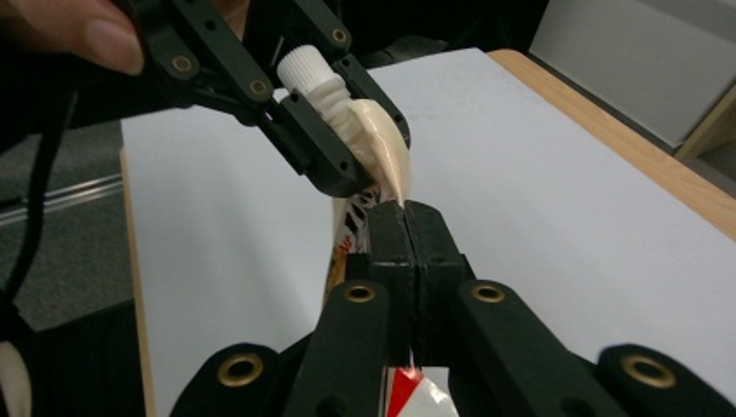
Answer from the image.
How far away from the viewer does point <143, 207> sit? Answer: 35.8 cm
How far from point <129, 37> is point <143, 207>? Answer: 29.1 cm
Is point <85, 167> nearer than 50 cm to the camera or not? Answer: no
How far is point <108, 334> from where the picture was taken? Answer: 37.9 cm
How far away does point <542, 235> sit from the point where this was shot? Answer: 34.8 cm
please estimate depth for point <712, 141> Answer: 132.4 cm
